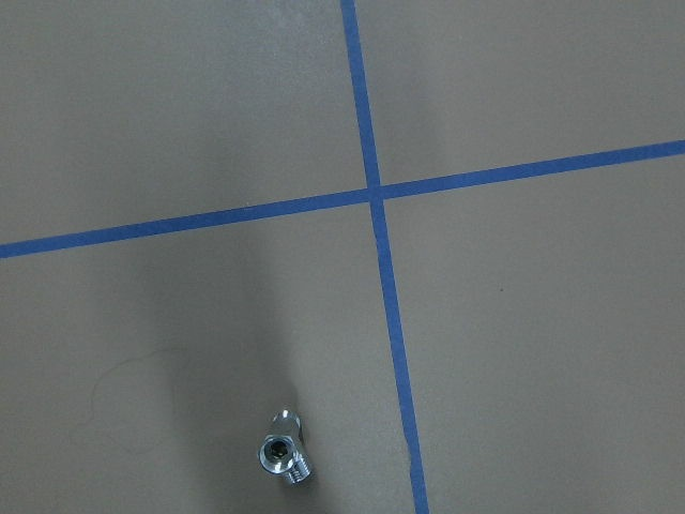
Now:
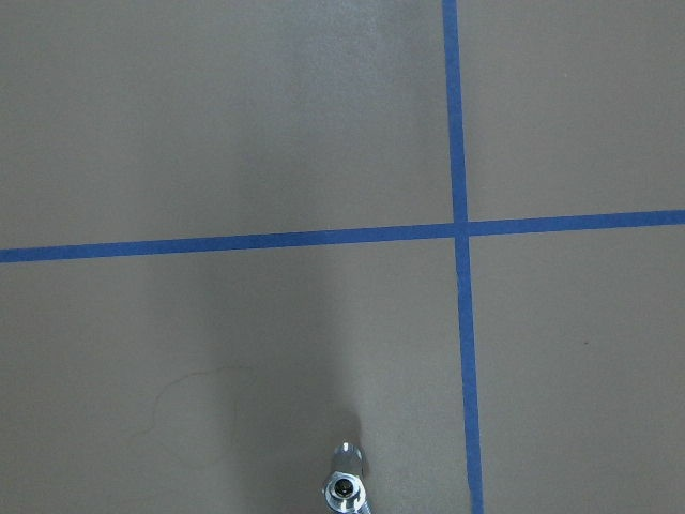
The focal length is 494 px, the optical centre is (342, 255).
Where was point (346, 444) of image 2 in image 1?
[285, 412]
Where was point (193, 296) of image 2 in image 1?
[120, 283]
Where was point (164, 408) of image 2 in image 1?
[102, 396]
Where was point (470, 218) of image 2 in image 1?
[382, 183]
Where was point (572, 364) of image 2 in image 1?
[491, 312]
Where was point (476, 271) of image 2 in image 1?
[393, 233]
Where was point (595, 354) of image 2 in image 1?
[512, 301]
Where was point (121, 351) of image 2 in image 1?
[54, 345]
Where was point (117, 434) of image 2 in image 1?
[58, 426]
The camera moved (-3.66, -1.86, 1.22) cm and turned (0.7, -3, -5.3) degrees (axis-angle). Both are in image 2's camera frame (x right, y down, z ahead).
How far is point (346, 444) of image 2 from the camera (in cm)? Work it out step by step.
Match in image 1: (285, 412)
Lens distortion: small
Without the rotation = (285, 412) rotated by (-0.7, 3, 5.3) degrees = (296, 413)
Shift in x = 296 - 346 = -50 px
Pixels from centre = 296 - 342 = -46 px
Depth = (focal length · move right - pixels from centre · move ahead) / shift = (494 · (-3.66) - (-46) · 1.22) / (-50) = (-1808.04 - (-56.12)) / (-50) = -1751.92 / (-50) = 35.0 cm
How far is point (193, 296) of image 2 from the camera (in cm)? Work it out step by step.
Match in image 1: (120, 283)
Lens distortion: small
Without the rotation = (120, 283) rotated by (-0.7, 3, 5.3) degrees = (148, 269)
Shift in x = 148 - 193 = -45 px
Pixels from centre = 148 - 342 = -194 px
Depth = (focal length · move right - pixels from centre · move ahead) / shift = (494 · (-3.66) - (-194) · 1.22) / (-45) = (-1808.04 - (-236.68)) / (-45) = -1571.36 / (-45) = 34.9 cm
